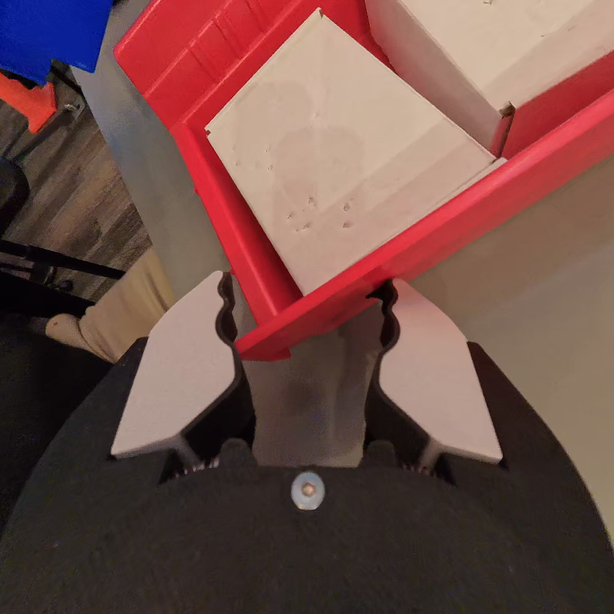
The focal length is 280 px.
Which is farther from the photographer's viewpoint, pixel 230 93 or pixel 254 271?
pixel 230 93

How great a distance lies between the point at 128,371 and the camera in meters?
0.08

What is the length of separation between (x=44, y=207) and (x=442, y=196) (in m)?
2.60

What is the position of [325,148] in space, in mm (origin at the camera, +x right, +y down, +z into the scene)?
(10, -89, 153)

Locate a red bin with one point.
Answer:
[335,311]

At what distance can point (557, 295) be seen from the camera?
0.15 m

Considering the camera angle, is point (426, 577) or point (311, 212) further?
point (311, 212)

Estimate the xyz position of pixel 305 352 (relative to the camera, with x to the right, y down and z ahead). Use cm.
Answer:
(-0.1, 3.1, 20.1)

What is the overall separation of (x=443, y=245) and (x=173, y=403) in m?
0.11

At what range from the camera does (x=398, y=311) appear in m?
0.10

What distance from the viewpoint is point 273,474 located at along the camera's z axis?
0.05m

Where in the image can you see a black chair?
[6,248]

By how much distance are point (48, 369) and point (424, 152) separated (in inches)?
11.43

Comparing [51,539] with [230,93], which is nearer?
[51,539]

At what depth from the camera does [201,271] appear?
25.3 centimetres

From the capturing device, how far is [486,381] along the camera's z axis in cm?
7.5

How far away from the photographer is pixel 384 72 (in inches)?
5.66

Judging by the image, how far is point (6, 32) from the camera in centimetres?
15.9

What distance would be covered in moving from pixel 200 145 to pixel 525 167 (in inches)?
7.81
